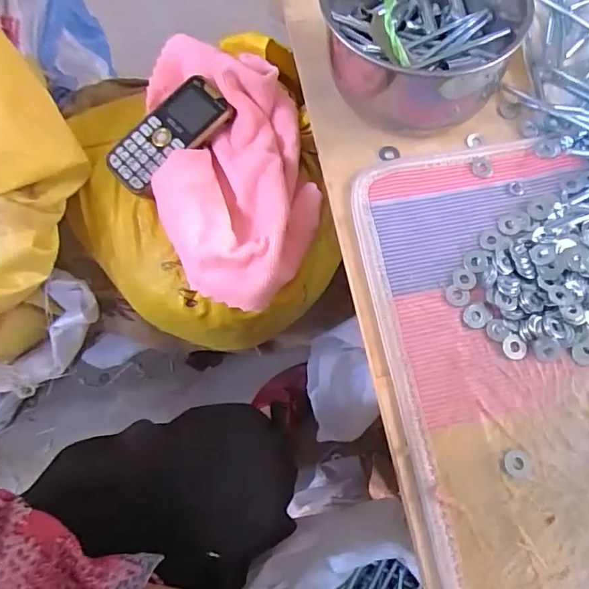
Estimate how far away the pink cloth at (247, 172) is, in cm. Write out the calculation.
Edge pixels: (177, 34), (258, 312)
True span across the line of sight: about 27.0 cm
Apparent span = sqrt((258 - 177)^2 + (312 - 34)^2) = 290 px
Focal length: about 490 px
Depth = focal length * true span / apparent span = 490 * 27.0 / 290 = 45.6 cm
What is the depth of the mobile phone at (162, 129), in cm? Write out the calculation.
Edge pixels: (120, 181), (220, 91)
True span across the line of sight: about 12.8 cm
Apparent span = sqrt((220 - 120)^2 + (181 - 91)^2) = 135 px
Depth = focal length * true span / apparent span = 490 * 12.8 / 135 = 46.5 cm
